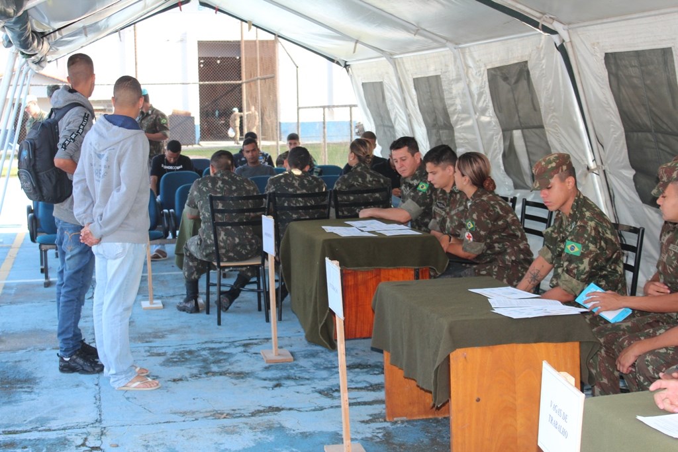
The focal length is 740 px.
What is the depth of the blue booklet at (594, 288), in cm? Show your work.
Edges: (582, 291), (624, 319)
Actual span ≈ 23.2 cm
Span in the image = sqrt((624 - 582)^2 + (319 - 291)^2) = 50 px
Distance from the camera = focal length * actual span / span in the image = 740 * 23.2 / 50 = 343.4 cm
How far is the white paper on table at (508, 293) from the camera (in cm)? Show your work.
Edges: (470, 291), (539, 295)
Actual span ≈ 29.6 cm
Span in the image = sqrt((539 - 470)^2 + (295 - 291)^2) = 69 px
Distance from the camera = focal length * actual span / span in the image = 740 * 29.6 / 69 = 317.4 cm
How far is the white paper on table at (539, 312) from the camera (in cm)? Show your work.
Edges: (495, 313), (587, 310)
Actual span ≈ 35.6 cm
Span in the image = sqrt((587 - 495)^2 + (313 - 310)^2) = 92 px
Distance from the camera = focal length * actual span / span in the image = 740 * 35.6 / 92 = 286.3 cm
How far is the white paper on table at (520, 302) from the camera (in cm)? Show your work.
Edges: (489, 302), (560, 302)
Actual span ≈ 28.8 cm
Span in the image = 560 - 489 = 71 px
Distance from the camera = focal length * actual span / span in the image = 740 * 28.8 / 71 = 300.2 cm
